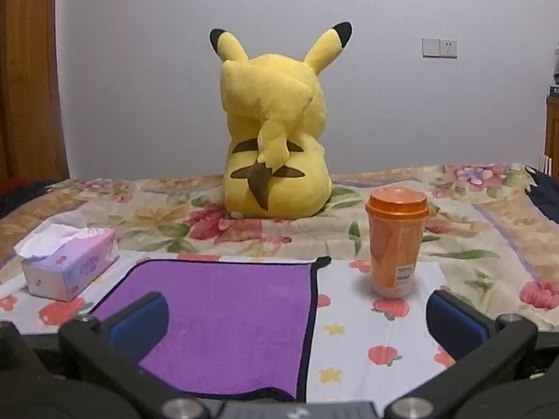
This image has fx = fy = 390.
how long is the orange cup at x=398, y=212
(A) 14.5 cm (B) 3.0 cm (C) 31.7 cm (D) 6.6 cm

A

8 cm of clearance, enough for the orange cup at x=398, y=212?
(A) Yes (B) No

A

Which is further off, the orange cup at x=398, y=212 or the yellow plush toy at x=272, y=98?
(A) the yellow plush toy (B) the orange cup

A

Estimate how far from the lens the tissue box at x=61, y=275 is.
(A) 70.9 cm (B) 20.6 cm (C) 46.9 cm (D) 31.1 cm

C

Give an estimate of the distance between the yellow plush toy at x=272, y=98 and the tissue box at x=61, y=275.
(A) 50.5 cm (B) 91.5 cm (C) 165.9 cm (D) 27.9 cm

A

